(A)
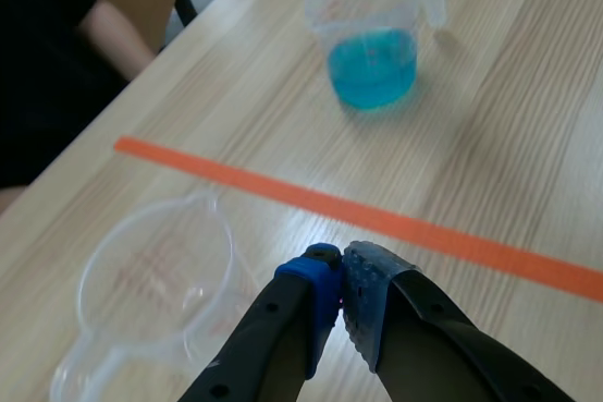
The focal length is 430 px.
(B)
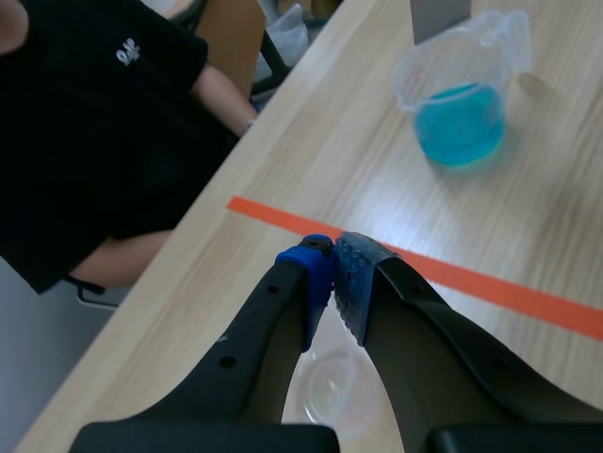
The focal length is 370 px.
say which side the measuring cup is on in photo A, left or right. Left.
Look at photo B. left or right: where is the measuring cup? Right.
